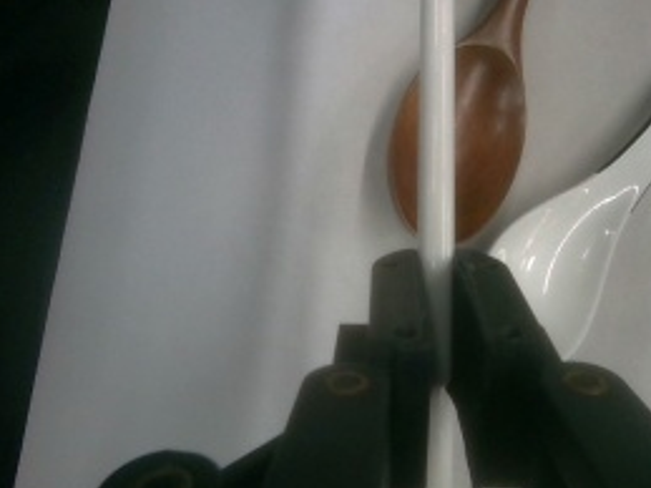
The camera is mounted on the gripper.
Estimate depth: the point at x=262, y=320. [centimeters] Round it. About 17 centimeters from the camera.
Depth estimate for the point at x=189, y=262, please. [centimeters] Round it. 16 centimeters or so.
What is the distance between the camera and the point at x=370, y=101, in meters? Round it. The depth is 0.17 meters.
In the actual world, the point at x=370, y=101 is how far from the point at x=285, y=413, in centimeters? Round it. The distance is about 10 centimeters.
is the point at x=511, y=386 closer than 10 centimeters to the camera yes
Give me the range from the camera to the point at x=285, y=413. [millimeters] Roughly 166 millimeters from the viewpoint.
